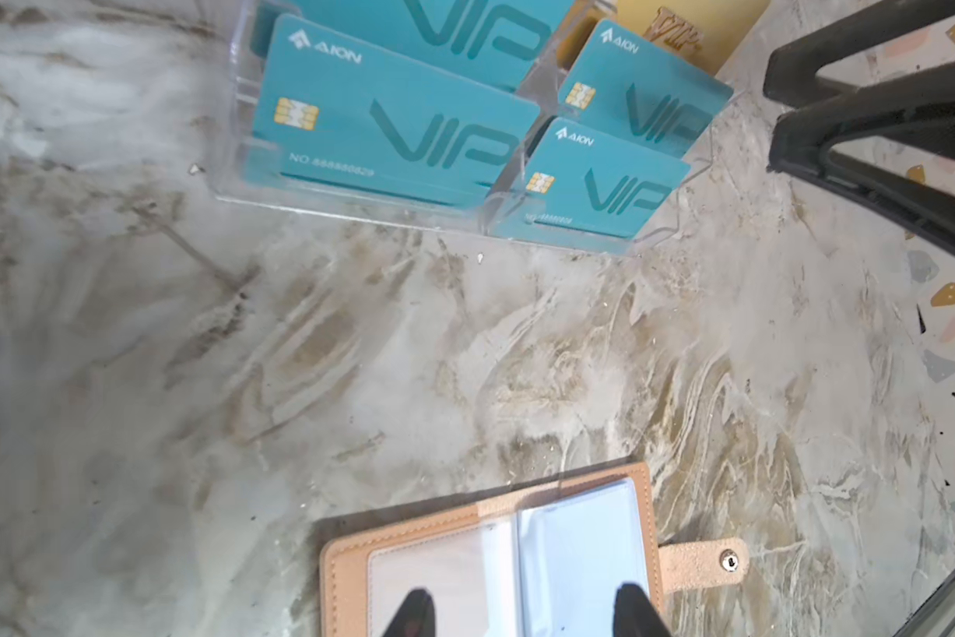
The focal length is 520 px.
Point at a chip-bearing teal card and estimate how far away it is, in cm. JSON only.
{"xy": [375, 121], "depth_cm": 16.4}
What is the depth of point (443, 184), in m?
0.196
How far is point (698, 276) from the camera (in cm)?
32.2
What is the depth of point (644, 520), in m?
0.252
